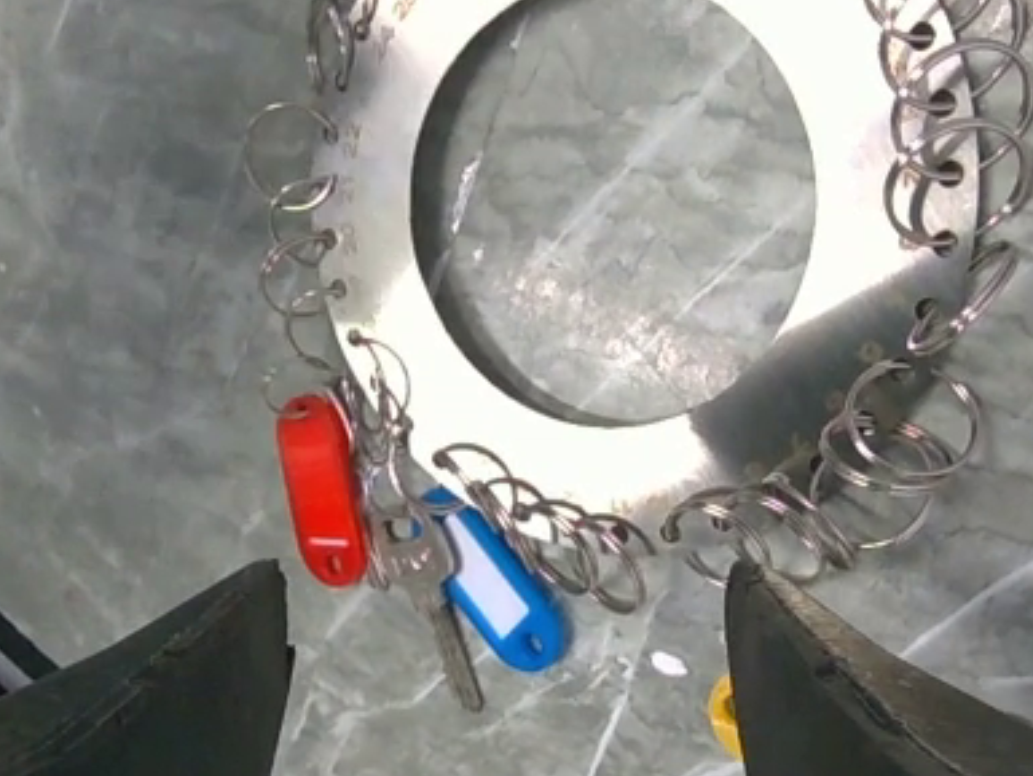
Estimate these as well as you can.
Query: can you tell me if the red-tagged key at (315, 447) is down or up from the blue tag at (505, 602) in the picture? Answer in JSON.
Result: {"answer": "up"}
Query: In the wrist camera image, does the blue tag at (505, 602) need to be moved right or left to be at the red-tagged key at (315, 447)? Answer in JSON.
Result: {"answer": "left"}
